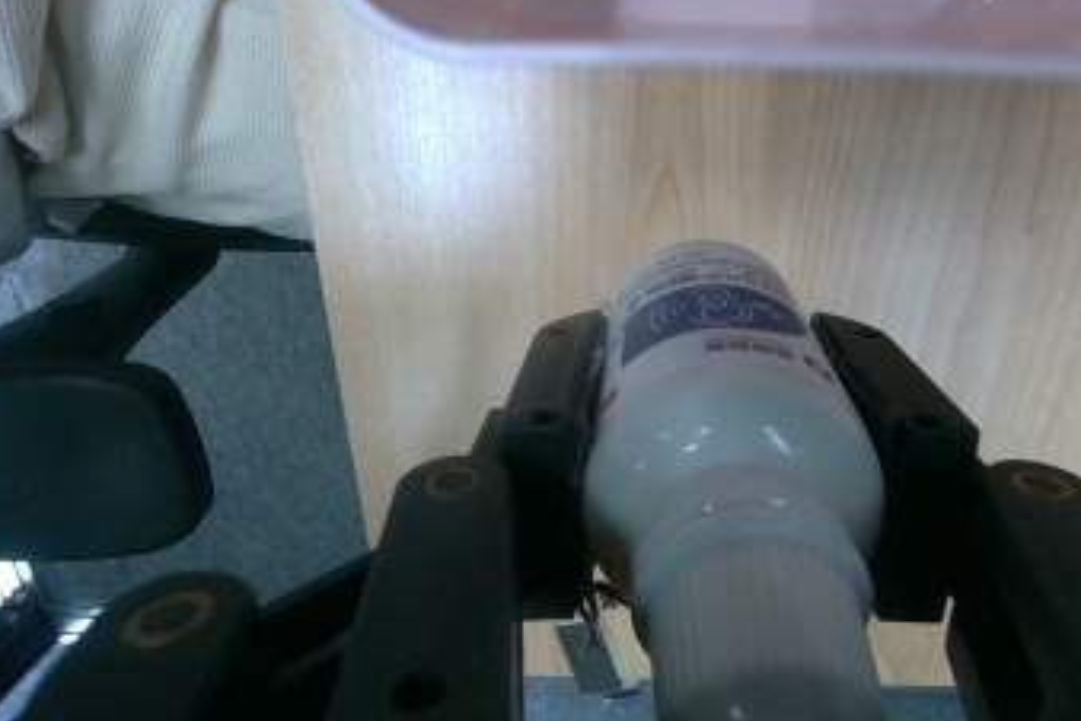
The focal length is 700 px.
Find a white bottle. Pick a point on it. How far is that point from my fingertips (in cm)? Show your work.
Where the fingertips would meet: at (691, 381), depth ~ 11.2 cm
White bottle: at (735, 476), depth ~ 6.7 cm
Forward = object depth - fingertip depth = 6.7 - 11.2 = -4.5 cm
Right of the fingertips ~ 0.1 cm
Down from the fingertips ~ 0.7 cm
Straight-line distance = sqrt(forward**2 + right**2 + down**2) = sqrt((-4.5)**2 + 0.1**2 + 0.7**2) = 4.6 cm
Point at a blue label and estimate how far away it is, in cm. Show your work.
Position in the image: (699, 307)
Edges: (624, 330), (785, 304)
Apparent span = sqrt((785 - 624)**2 + (330 - 304)**2) = 163 px
True span ~ 2.2 cm
Distance = focal length * true span / apparent span = 700 * 2.2 / 163 = 9.4 cm
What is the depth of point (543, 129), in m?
0.23
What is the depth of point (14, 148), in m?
0.27
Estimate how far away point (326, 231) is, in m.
0.25
